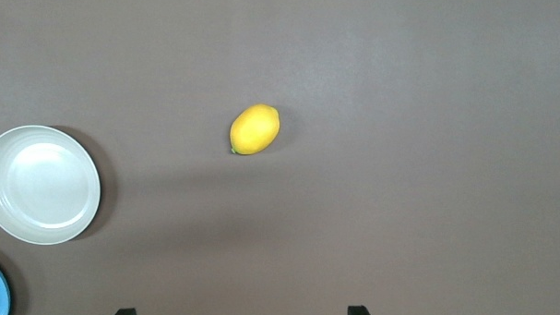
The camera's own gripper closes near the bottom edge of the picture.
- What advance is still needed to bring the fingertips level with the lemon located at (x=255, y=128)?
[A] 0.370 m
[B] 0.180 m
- A
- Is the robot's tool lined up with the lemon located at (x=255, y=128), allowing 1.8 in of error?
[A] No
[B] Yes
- A
